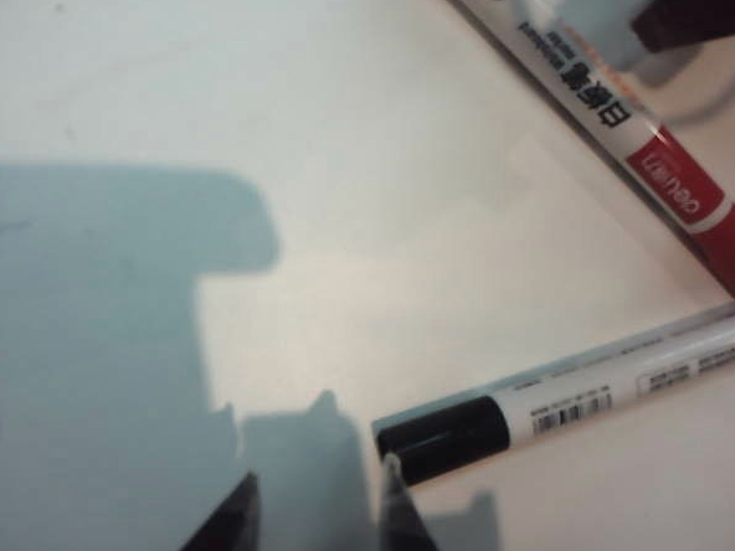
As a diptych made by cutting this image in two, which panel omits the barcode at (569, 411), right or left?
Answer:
Left.
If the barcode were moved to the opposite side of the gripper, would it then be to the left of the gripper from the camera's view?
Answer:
Yes.
